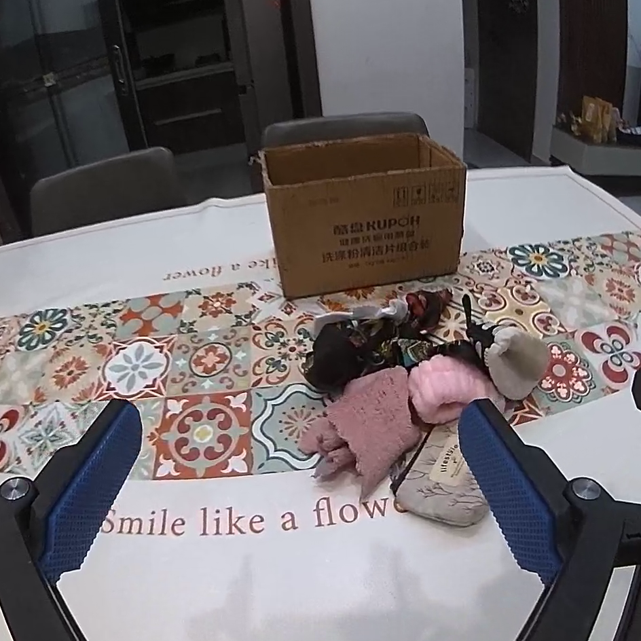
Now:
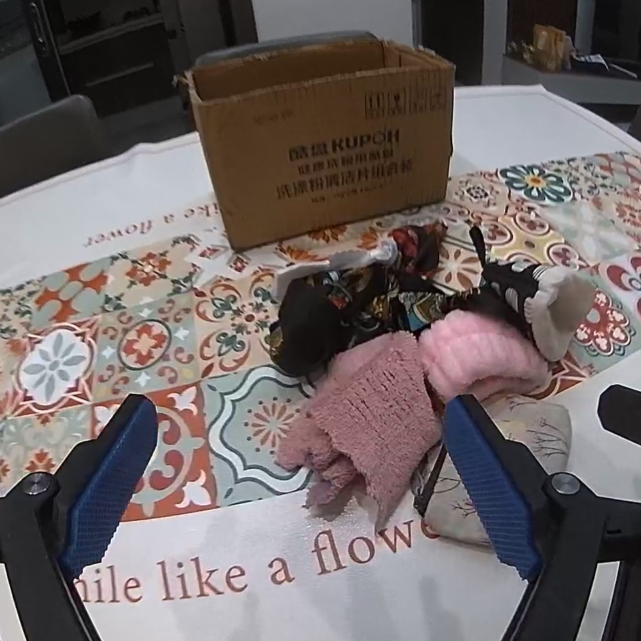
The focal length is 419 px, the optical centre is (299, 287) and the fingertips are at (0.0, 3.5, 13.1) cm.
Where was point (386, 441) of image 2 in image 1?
[374, 437]
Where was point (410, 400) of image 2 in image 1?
[394, 411]
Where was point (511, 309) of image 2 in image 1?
[478, 356]
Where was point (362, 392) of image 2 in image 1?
[363, 402]
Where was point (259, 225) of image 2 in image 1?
[306, 281]
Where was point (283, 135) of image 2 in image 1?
[330, 215]
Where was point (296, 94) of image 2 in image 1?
[342, 185]
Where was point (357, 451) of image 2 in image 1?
[353, 439]
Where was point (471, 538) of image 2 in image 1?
[427, 514]
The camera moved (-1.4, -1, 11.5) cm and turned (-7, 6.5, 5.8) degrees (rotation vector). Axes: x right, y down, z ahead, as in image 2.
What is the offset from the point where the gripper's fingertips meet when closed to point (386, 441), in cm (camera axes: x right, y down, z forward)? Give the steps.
In image 1: (374, 437)
Lens distortion: small
Without the rotation = (374, 437) rotated by (7, -6.5, -5.8) degrees = (336, 374)
Shift in y = 374 − 441 = -67 px
Pixels from centre = 374 − 287 = 87 px
Depth = (focal length × move down − pixels from centre × move ahead) / shift = (419 × (-1) − 87 × 11.5) / (-67) = (-419 − 1000.5) / (-67) = -1419.5 / (-67) = 21.2 cm
Right of the camera ≈ 4.7 cm
Down from the camera ≈ 8.3 cm
Offset = (right, down, depth) − fingertips = (4.7, 8.3, 21.2) − (0.0, 3.5, 13.1) = (4.7, 4.8, 8.1) cm
Between the fingers? no
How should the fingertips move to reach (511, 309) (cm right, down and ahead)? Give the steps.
In image 1: (478, 356)
Lens distortion: noticeable, but triangulation still works here
Without the rotation = (478, 356) rotated by (7, -6.5, -5.8) degrees = (426, 287)
Shift in x = 426 − 511 = -85 px
Pixels from centre = 426 − 299 = 127 px
Depth = (focal length × move right − pixels from centre × move ahead) / shift = (419 × (-1.4) − 127 × 11.5) / (-85) = (-586.6 − 1460.5) / (-85) = -2047.1 / (-85) = 24.1 cm
Right of the camera ≈ 13.4 cm
Down from the camera ≈ 1.4 cm
Offset = (right, down, depth) − fingertips = (13.4, 1.4, 24.1) − (0.0, 3.5, 13.1) = (13.4, -2.1, 11.0) cm
Between the fingers? no
